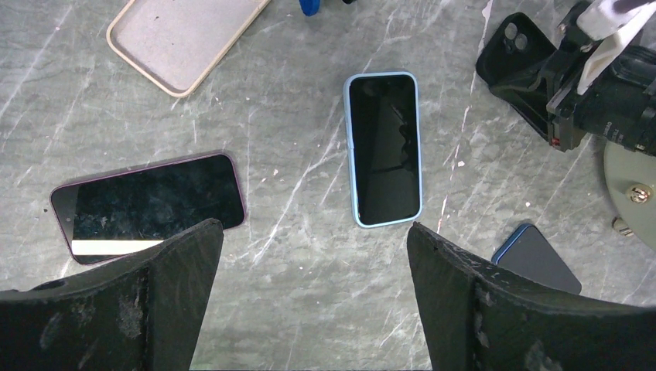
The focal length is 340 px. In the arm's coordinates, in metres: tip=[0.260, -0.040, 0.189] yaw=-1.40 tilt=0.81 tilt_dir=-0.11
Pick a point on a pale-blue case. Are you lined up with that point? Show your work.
Pale-blue case: at (394, 73)
Going straight down, the gripper lands at: (269, 184)
Error right in the picture ~ 0.119 m
Error up in the picture ~ 0.108 m
Picture right, in the arm's axes = (cos(yaw), sin(yaw)) = (cos(-1.40), sin(-1.40)) = (0.170, -0.985)
Picture up, in the arm's axes = (-sin(yaw), cos(yaw)) = (0.985, 0.170)
Move = error right * picture right + error up * picture up = 0.119 * (0.170, -0.985) + 0.108 * (0.985, 0.170) = (0.127, -0.099) m
Goal = tip + move = (0.260, -0.040) + (0.127, -0.099) = (0.387, -0.139) m
Length of the move = sqrt(0.127**2 + (-0.099)**2) = 0.161 m
Lined up (within 0.02 m)? 0.161 >= 0.02, so no
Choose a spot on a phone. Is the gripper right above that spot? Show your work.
Phone: at (381, 94)
Going straight down, the gripper lands at: (269, 184)
Error right in the picture ~ 0.106 m
Error up in the picture ~ 0.087 m
Picture right, in the arm's axes = (cos(yaw), sin(yaw)) = (cos(-1.40), sin(-1.40)) = (0.170, -0.985)
Picture up, in the arm's axes = (-sin(yaw), cos(yaw)) = (0.985, 0.170)
Move = error right * picture right + error up * picture up = 0.106 * (0.170, -0.985) + 0.087 * (0.985, 0.170) = (0.104, -0.090) m
Goal = tip + move = (0.260, -0.040) + (0.104, -0.090) = (0.364, -0.130) m
Length of the move = sqrt(0.104**2 + (-0.090)**2) = 0.138 m
Lined up (within 0.02 m)? 0.138 >= 0.02, so no
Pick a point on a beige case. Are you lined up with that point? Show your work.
Beige case: at (172, 36)
Going straight down, the gripper lands at: (269, 184)
Error right in the picture ~ -0.082 m
Error up in the picture ~ 0.127 m
Picture right, in the arm's axes = (cos(yaw), sin(yaw)) = (cos(-1.40), sin(-1.40)) = (0.170, -0.985)
Picture up, in the arm's axes = (-sin(yaw), cos(yaw)) = (0.985, 0.170)
Move = error right * picture right + error up * picture up = -0.082 * (0.170, -0.985) + 0.127 * (0.985, 0.170) = (0.111, 0.102) m
Goal = tip + move = (0.260, -0.040) + (0.111, 0.102) = (0.371, 0.062) m
Length of the move = sqrt(0.111**2 + 0.102**2) = 0.151 m
Lined up (within 0.02 m)? 0.151 >= 0.02, so no
